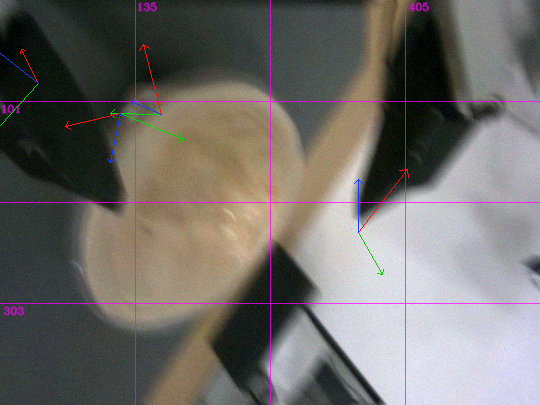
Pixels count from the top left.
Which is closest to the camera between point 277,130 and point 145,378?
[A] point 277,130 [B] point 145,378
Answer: A
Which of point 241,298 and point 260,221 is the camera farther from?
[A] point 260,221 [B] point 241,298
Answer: B
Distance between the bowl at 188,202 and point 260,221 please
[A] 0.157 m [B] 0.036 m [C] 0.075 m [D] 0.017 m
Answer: C
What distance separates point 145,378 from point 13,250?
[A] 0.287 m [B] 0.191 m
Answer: A
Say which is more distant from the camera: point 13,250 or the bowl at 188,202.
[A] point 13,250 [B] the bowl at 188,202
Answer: B
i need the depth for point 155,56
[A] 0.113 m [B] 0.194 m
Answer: B
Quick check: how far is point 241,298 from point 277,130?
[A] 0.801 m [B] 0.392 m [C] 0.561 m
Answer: B
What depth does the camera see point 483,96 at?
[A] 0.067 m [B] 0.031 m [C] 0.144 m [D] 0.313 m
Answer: A
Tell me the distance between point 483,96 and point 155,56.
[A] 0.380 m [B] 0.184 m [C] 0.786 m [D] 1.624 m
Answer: B
